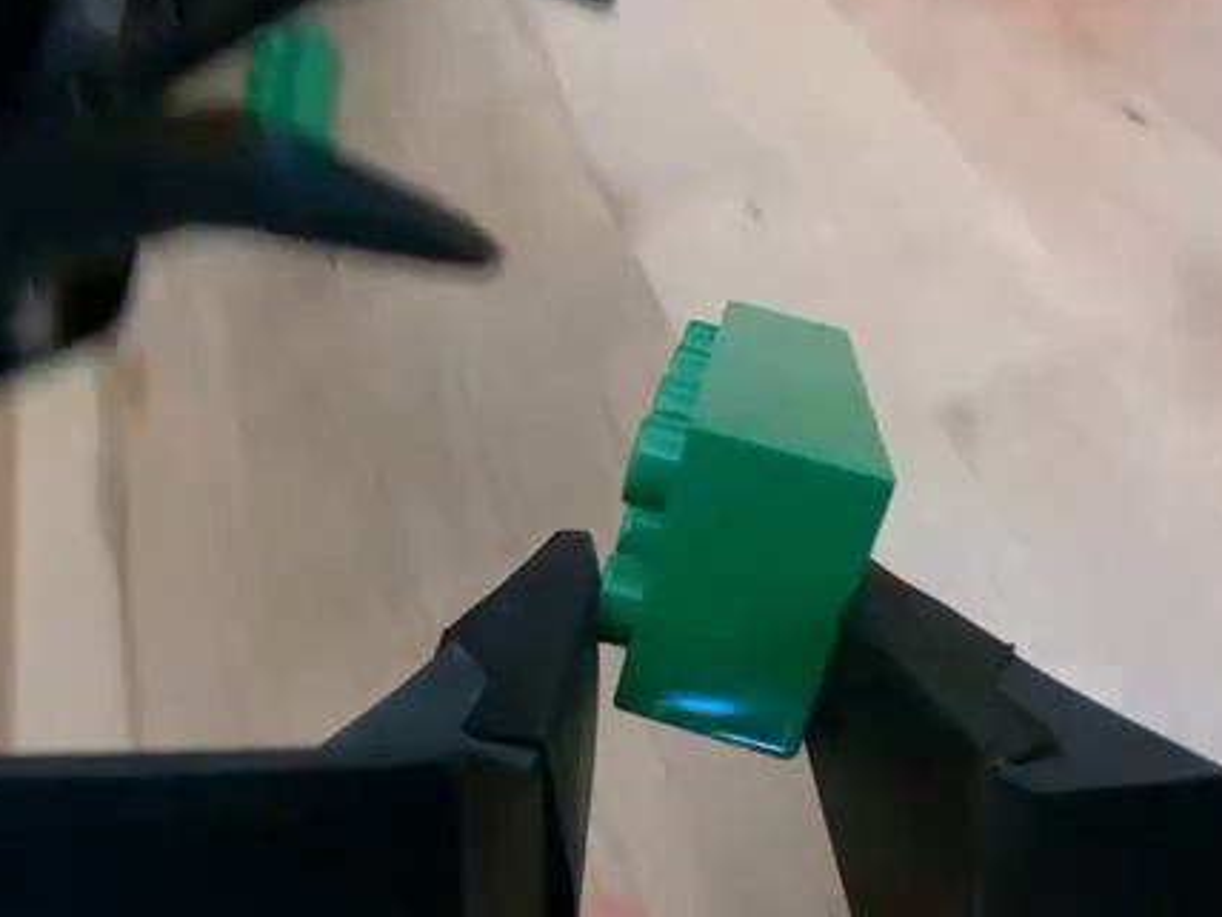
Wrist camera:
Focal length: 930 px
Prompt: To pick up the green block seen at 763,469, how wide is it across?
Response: 0.024 meters

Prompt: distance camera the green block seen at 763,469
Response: 0.083 meters

